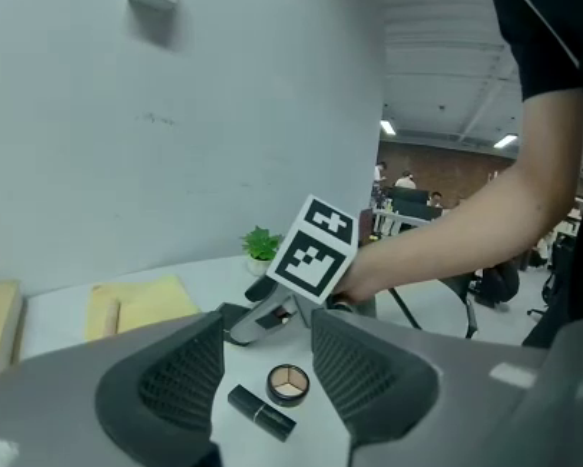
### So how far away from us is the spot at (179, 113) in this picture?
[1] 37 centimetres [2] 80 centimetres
1

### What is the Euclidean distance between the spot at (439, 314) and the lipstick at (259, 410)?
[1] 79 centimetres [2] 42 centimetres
2

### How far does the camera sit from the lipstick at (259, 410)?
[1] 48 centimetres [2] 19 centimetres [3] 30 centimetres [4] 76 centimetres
2

